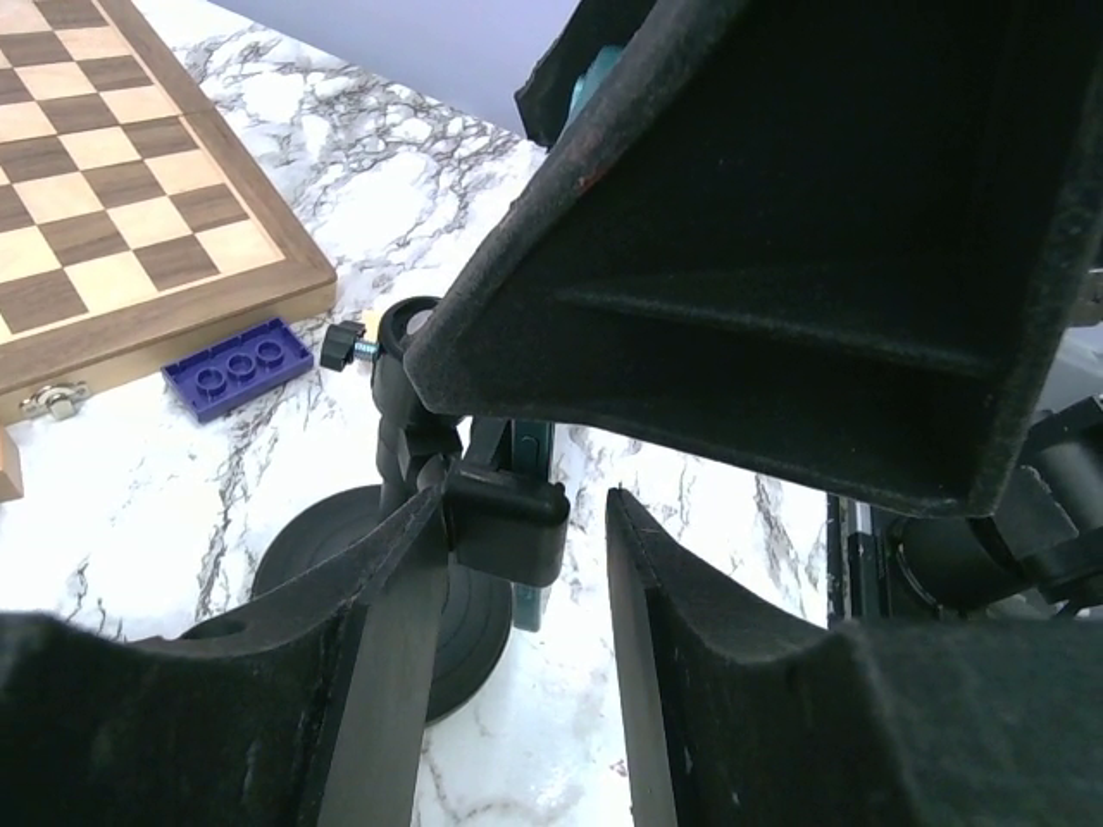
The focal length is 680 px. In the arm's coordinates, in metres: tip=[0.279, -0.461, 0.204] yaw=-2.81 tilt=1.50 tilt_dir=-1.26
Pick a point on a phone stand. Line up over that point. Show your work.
Phone stand: at (504, 516)
Going straight down, the gripper lands at: (527, 506)
Offset right in the image ≈ -0.009 m
Offset up in the image ≈ -0.010 m
Image right, in the arm's axes = (cos(yaw), sin(yaw)) = (cos(-2.81), sin(-2.81)) = (-0.946, -0.326)
Image up, in the arm's axes = (-sin(yaw), cos(yaw)) = (0.326, -0.946)
Move = offset right × image right + offset up × image up = -0.009 × (-0.946, -0.326) + (-0.010) × (0.326, -0.946) = (0.005, 0.012) m
New position = tip + move = (0.279, -0.461) + (0.005, 0.012) = (0.284, -0.449) m
Distance to move = √(0.005² + 0.012²) = 0.013 m
Lined up to begin with (within 0.02 m)? 0.013 < 0.02, so yes
